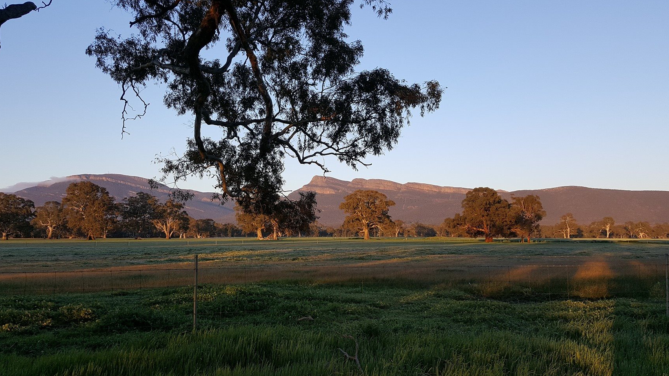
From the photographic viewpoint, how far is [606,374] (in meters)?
6.92

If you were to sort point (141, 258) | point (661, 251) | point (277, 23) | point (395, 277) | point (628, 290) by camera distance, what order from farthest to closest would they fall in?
point (661, 251), point (141, 258), point (395, 277), point (628, 290), point (277, 23)

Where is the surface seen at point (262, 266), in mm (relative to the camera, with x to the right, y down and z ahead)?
(-4921, 5420, 33102)

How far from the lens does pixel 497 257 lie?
4157cm

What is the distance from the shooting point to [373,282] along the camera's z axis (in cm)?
2358

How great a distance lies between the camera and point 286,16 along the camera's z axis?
15656mm

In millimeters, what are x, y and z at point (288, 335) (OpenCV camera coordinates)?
(-862, 2732, 8948)

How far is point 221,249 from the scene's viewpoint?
6209 cm

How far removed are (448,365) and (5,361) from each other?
263 inches

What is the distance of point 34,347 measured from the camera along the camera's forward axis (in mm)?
9450

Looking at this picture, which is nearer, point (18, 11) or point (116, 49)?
point (18, 11)

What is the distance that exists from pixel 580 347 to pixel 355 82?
10992 millimetres

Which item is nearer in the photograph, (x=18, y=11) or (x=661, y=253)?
(x=18, y=11)

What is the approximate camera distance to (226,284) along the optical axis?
20.1 meters

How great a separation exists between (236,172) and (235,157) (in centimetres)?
61

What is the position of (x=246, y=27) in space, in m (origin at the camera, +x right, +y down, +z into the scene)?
(-2.80, -5.12, 15.23)

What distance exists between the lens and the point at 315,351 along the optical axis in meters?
7.79

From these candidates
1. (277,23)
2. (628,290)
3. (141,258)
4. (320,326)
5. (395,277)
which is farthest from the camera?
(141,258)

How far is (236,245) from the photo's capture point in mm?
76807

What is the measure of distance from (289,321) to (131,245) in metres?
69.9

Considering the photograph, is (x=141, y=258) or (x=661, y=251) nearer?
(x=141, y=258)

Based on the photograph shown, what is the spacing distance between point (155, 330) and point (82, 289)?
1138cm

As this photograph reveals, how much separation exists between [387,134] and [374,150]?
2.35ft
